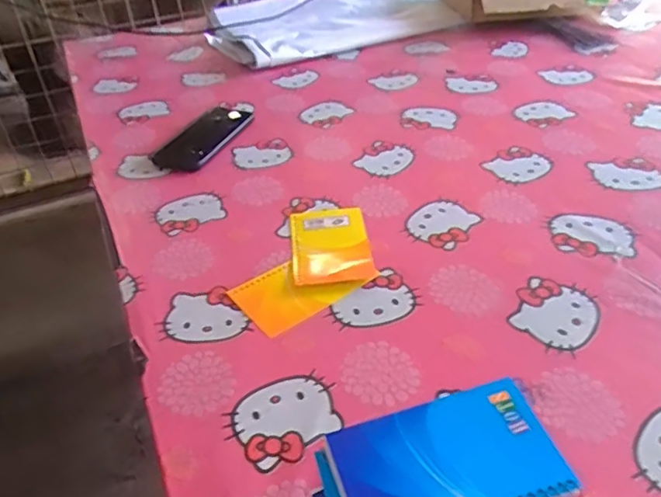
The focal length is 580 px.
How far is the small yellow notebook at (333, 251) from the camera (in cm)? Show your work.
Opposite edges: (291, 246), (371, 246)
True size across the view ≈ 8.4 cm
Size in the image = 371 - 291 = 80 px
Depth = focal length · true size / size in the image = 580 · 8.4 / 80 = 60.9 cm
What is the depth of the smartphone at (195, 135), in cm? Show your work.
Opposite edges: (160, 170), (235, 109)
True size across the view ≈ 13.7 cm
Size in the image = √((235 - 160)² + (170 - 109)²) = 97 px
Depth = focal length · true size / size in the image = 580 · 13.7 / 97 = 81.9 cm
